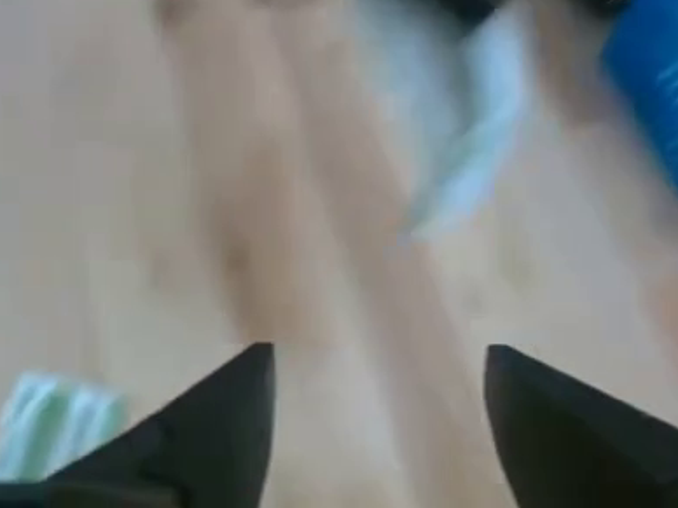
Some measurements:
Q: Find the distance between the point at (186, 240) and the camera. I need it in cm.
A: 20.8
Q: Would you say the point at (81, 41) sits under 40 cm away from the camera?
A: Yes.
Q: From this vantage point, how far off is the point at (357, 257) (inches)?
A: 8.8
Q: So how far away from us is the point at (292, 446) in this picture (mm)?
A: 188
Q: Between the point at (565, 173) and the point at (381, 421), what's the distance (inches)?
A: 6.0
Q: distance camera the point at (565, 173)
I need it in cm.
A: 27.2
